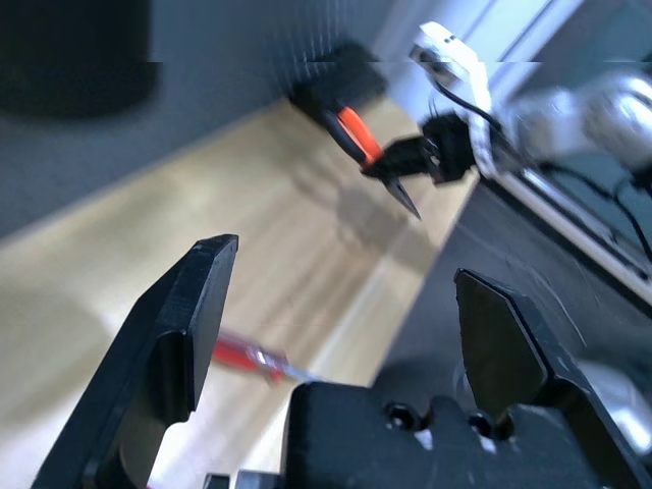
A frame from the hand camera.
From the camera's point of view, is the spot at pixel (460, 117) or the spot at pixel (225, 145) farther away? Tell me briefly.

Probably the spot at pixel (225, 145).

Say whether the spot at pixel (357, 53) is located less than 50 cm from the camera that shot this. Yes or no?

No.

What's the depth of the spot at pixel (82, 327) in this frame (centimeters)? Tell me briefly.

Looks like 30.5 cm.

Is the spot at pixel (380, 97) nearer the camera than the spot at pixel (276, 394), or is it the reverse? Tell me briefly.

The spot at pixel (276, 394) sits closer.

